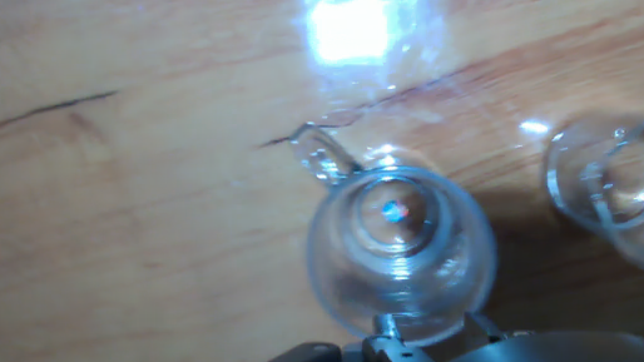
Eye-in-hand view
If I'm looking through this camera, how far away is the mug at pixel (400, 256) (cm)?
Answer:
38.8
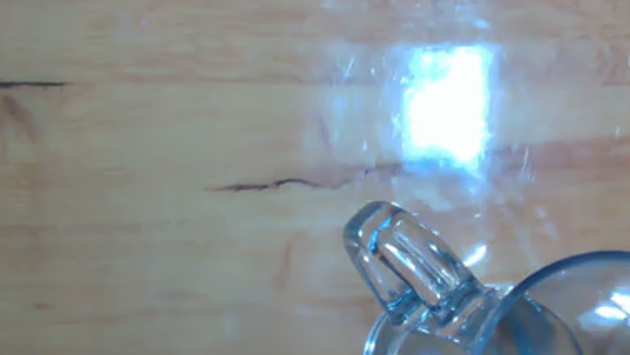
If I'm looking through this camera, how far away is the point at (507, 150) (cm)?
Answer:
39.3
